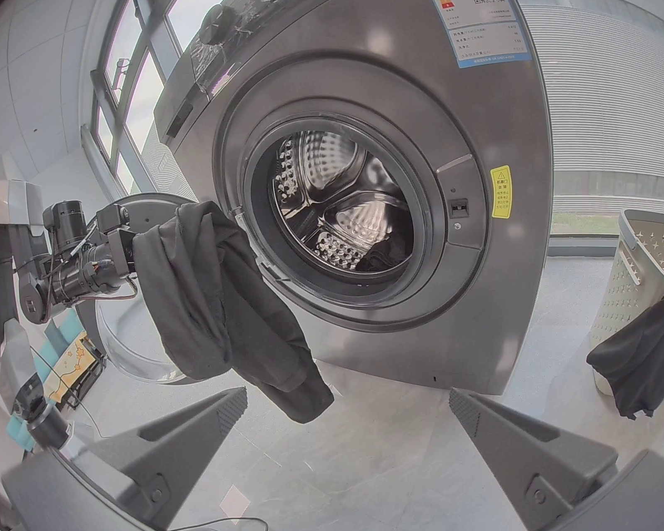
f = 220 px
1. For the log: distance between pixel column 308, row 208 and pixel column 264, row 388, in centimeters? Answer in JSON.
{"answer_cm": 51.0}
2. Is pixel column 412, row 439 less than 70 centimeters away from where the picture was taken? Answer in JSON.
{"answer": true}
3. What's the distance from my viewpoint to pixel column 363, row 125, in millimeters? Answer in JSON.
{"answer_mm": 204}
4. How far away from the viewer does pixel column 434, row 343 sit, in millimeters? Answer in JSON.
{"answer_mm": 344}
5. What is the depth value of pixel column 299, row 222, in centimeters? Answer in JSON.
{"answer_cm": 60.1}
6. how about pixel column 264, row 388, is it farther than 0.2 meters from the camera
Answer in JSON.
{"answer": true}
